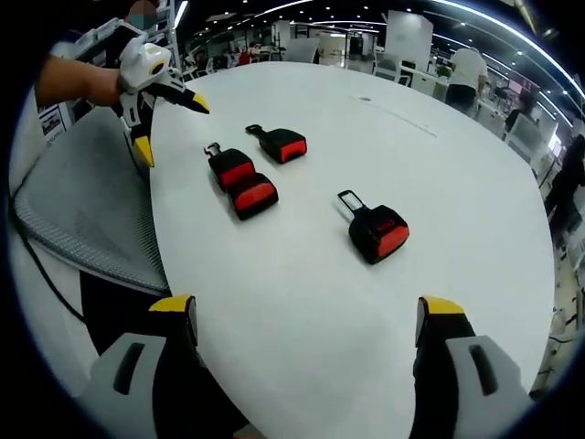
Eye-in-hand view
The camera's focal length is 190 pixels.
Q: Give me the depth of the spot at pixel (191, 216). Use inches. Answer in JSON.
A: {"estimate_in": 9}
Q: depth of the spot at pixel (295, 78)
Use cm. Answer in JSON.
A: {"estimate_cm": 64}
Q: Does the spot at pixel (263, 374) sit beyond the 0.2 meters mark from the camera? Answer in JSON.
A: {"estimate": false}
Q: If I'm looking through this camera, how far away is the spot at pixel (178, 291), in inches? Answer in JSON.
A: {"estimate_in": 6}
